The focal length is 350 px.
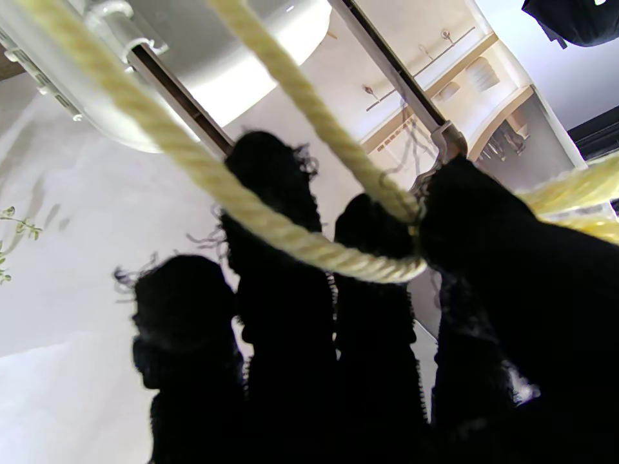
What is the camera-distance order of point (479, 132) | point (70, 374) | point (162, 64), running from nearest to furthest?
point (162, 64), point (70, 374), point (479, 132)

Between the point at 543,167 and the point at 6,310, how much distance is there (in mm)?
1131

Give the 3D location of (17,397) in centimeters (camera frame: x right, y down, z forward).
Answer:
(-31.4, 17.9, 40.3)

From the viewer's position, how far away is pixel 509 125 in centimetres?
88.6

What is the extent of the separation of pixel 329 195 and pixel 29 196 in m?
0.425

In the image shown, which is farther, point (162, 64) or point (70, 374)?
point (70, 374)

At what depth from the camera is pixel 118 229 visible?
19.14 inches

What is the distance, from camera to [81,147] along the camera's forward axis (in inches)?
19.64

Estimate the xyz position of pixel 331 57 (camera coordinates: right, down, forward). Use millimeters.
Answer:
(48, -362, 737)

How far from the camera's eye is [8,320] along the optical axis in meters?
0.430

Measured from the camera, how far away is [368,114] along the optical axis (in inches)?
28.58

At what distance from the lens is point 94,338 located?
444mm

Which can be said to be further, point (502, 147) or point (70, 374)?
point (502, 147)

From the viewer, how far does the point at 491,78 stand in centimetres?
88.7

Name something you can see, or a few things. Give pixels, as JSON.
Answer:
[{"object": "cord", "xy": [294, 239]}]

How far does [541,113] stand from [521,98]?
0.095 meters

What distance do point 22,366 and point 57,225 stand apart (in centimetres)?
16.9

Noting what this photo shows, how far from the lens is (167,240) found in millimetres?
497
